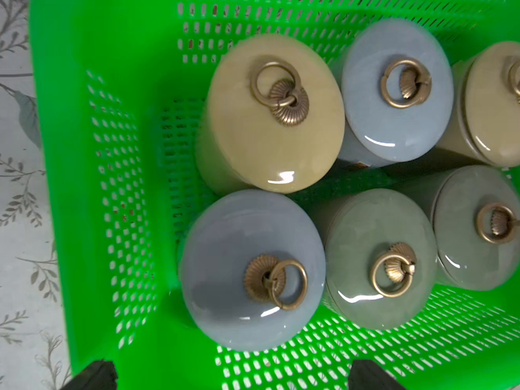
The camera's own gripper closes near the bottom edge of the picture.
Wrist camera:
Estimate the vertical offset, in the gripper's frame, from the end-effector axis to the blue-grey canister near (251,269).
Measured in the wrist cam image, the blue-grey canister near (251,269)'s vertical distance from the end effector's aim line is 14 mm up.
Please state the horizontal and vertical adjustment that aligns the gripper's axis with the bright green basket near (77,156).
To line the gripper up with the bright green basket near (77,156), it should move 69 mm to the left and 62 mm up.
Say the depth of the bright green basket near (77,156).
From the lens, the bright green basket near (77,156) is about 112 mm away.
